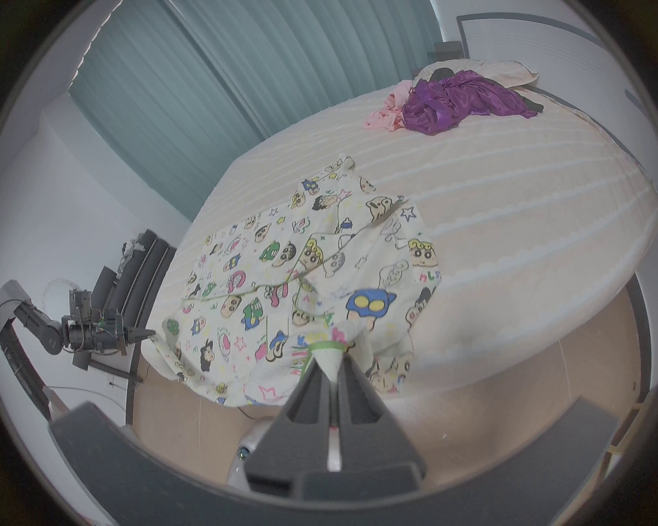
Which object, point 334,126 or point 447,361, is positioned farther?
point 334,126

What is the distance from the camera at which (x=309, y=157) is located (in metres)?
0.54

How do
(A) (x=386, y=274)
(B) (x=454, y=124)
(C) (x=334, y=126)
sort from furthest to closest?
(C) (x=334, y=126) > (B) (x=454, y=124) > (A) (x=386, y=274)

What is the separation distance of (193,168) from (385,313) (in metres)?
2.32

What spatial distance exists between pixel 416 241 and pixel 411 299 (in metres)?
0.08

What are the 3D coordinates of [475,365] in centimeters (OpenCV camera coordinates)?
(15.1, 10.5, 13.4)

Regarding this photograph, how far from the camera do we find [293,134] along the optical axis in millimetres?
844

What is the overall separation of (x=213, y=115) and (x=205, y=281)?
172.0 centimetres

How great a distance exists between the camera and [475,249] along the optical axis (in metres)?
0.18

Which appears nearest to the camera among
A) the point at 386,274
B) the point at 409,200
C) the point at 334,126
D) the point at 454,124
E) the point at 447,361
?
the point at 447,361

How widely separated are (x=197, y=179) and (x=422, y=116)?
7.406 feet

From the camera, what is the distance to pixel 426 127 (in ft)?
1.15

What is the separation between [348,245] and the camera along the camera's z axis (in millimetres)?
260

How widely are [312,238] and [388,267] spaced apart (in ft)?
0.40

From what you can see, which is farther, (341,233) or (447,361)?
(341,233)

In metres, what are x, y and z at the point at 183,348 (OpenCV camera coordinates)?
(-0.329, 0.193, 0.308)

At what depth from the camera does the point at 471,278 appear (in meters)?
0.17

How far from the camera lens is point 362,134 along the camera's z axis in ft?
1.58

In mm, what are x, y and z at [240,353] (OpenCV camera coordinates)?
(-139, 142, 243)

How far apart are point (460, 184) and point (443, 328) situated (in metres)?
0.24

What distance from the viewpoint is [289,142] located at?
773 mm

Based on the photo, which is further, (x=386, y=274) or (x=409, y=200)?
(x=409, y=200)

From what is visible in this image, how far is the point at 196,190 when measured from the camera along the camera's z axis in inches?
68.84
